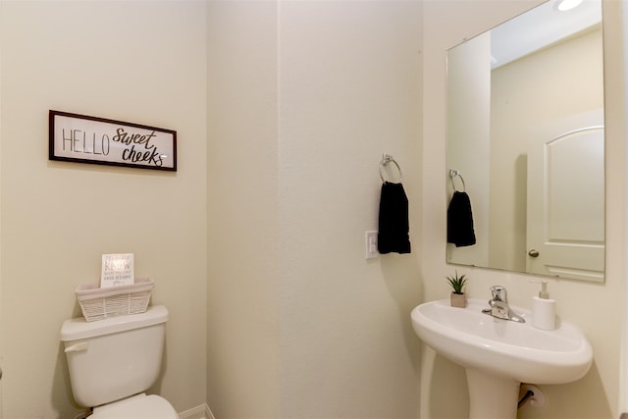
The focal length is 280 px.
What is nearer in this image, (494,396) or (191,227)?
(494,396)

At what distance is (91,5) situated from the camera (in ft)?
4.31

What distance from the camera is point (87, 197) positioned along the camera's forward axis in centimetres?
131

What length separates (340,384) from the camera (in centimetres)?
109

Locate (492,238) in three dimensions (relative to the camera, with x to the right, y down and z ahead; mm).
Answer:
(788, 130, 1218)

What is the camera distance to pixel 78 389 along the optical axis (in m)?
1.15

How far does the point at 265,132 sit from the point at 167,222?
0.88 m

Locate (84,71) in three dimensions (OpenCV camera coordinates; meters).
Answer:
(-1.08, -0.65, 1.30)

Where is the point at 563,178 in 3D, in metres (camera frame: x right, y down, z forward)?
(0.94, -0.12, 1.04)

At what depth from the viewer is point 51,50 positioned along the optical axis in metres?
1.23

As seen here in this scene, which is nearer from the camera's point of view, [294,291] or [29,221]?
[294,291]

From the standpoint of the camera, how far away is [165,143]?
1497mm

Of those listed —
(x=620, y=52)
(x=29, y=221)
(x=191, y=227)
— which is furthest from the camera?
(x=191, y=227)

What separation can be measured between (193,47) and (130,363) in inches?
66.6

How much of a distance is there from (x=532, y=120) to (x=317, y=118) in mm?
878

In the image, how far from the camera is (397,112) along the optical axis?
4.28ft

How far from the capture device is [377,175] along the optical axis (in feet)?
3.99

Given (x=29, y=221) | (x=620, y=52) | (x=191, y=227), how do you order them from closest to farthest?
(x=620, y=52) → (x=29, y=221) → (x=191, y=227)

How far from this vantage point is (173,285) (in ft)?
5.03

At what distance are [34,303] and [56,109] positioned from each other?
0.86 meters

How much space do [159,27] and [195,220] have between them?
3.51ft

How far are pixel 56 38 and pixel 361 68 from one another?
137cm

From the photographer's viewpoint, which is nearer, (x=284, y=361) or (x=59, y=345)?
(x=284, y=361)
